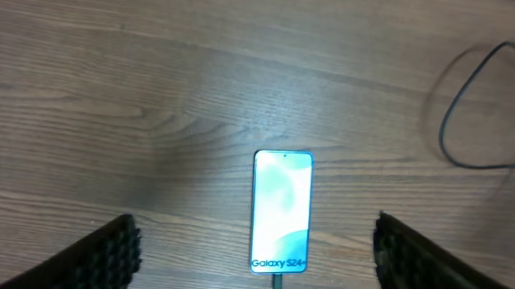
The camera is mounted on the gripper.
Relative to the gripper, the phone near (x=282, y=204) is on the right.
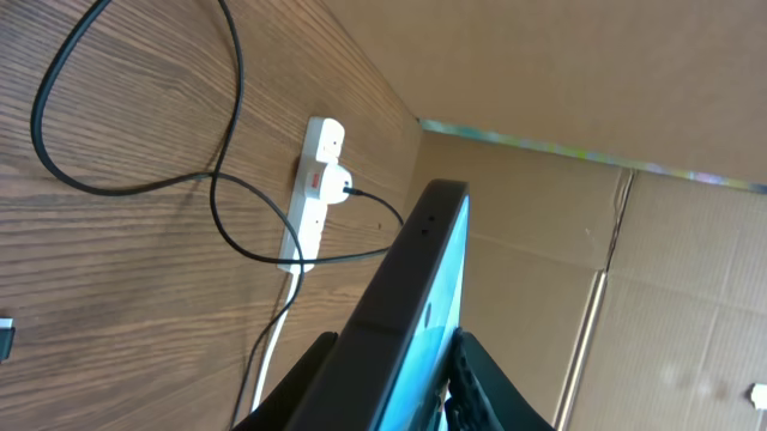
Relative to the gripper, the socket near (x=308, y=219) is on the left.
